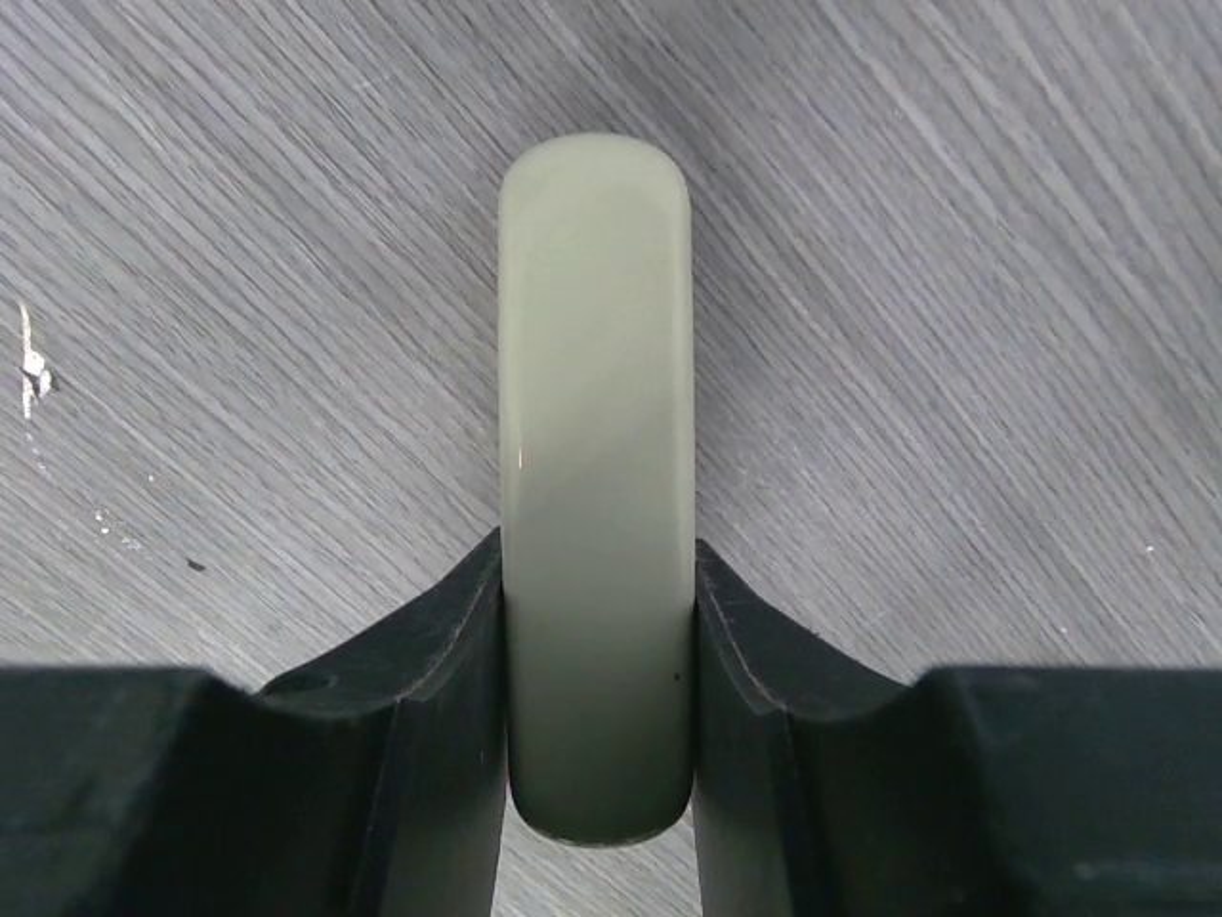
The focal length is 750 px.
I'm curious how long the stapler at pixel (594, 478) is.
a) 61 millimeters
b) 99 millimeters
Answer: b) 99 millimeters
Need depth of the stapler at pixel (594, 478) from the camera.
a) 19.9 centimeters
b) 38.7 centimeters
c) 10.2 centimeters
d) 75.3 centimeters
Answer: c) 10.2 centimeters
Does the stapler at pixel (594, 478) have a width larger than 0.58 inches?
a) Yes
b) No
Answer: a) Yes
